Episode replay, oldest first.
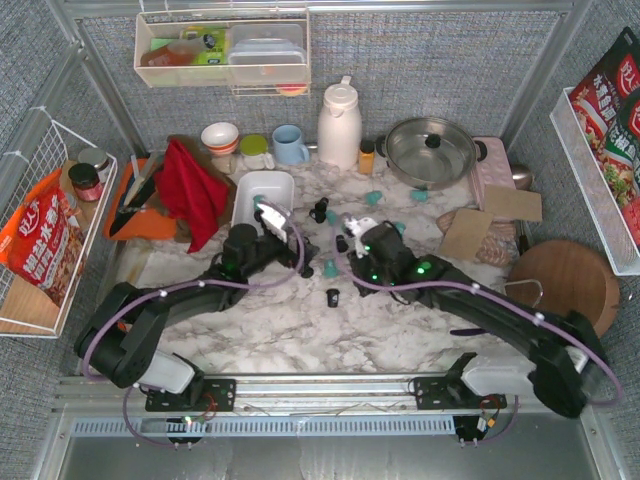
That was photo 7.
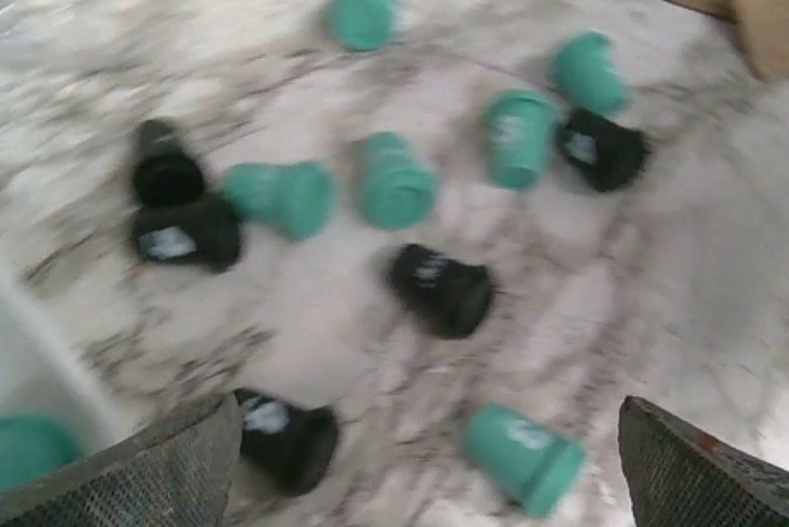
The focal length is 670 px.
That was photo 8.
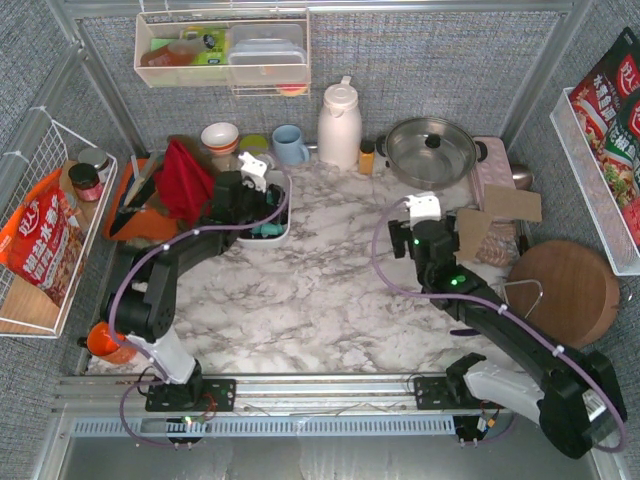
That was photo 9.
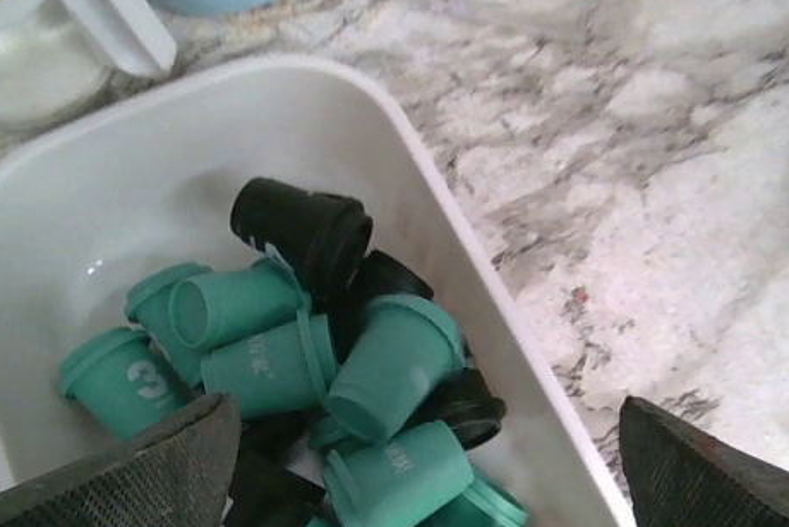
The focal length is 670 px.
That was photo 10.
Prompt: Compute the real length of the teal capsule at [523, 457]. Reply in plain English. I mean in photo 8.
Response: 1.7 inches.

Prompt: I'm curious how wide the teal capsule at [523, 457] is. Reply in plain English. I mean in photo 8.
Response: Just about 1.2 inches.

